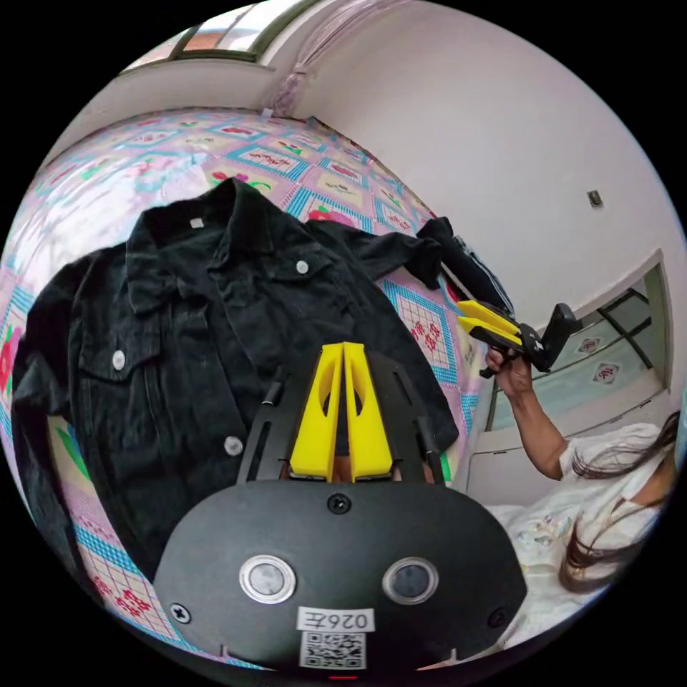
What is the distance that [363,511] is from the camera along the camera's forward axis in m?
0.04

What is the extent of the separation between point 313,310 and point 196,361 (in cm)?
17.2

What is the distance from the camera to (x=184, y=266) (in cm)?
20.6

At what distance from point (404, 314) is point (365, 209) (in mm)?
428

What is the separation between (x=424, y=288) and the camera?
1.877ft

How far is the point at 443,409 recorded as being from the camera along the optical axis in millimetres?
368

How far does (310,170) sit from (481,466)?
2.73 meters

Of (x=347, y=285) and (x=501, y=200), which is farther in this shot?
(x=501, y=200)

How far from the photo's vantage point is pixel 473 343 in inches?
26.26

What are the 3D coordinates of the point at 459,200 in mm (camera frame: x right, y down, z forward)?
(678, -909, 907)

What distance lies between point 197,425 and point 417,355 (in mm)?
368

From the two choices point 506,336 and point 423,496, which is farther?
point 506,336

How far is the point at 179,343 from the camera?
181 millimetres

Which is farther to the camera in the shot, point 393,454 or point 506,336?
point 506,336

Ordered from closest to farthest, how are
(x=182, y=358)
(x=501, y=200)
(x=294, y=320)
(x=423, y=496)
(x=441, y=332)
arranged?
(x=423, y=496)
(x=182, y=358)
(x=294, y=320)
(x=441, y=332)
(x=501, y=200)

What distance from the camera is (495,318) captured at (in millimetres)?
239

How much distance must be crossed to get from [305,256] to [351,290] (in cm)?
10.0

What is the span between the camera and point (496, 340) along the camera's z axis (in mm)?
234

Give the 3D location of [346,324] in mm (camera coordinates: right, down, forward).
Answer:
(-3, -41, 317)

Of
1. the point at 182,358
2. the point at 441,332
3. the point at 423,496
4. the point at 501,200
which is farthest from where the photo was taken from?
the point at 501,200

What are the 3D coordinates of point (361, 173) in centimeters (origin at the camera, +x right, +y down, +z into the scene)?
(7.2, -90.8, 80.2)

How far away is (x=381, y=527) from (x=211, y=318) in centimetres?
25.7

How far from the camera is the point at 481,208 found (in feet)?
2.81
